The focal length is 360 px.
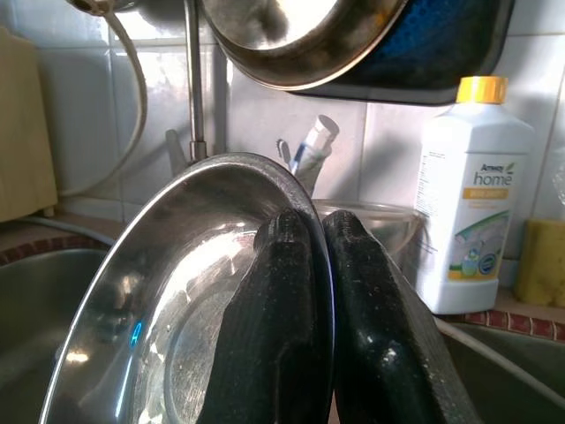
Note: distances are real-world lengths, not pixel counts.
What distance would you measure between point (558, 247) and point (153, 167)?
0.529 m

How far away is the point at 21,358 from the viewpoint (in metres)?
0.464

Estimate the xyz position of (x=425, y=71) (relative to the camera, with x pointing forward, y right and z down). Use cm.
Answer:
(35.8, 14.4, -14.2)

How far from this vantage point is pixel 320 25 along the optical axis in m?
0.337

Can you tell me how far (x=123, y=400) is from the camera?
0.173 metres

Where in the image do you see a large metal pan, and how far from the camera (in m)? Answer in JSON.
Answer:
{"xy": [300, 36], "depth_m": 0.352}

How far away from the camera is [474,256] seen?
0.336 m

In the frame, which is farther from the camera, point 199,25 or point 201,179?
point 199,25

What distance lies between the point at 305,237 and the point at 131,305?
145mm

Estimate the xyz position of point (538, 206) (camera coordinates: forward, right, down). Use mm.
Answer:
(386, 279, -5)

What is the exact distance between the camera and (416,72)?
14.23 inches

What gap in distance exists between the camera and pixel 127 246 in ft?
0.610

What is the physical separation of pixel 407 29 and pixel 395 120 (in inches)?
4.16

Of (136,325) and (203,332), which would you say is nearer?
(203,332)

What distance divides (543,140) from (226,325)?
0.432 metres

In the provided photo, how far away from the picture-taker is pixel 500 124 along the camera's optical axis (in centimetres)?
30.4

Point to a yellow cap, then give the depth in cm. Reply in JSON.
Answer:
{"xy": [482, 90], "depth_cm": 31.8}

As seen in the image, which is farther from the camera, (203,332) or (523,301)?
(523,301)

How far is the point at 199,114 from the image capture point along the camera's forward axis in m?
0.467
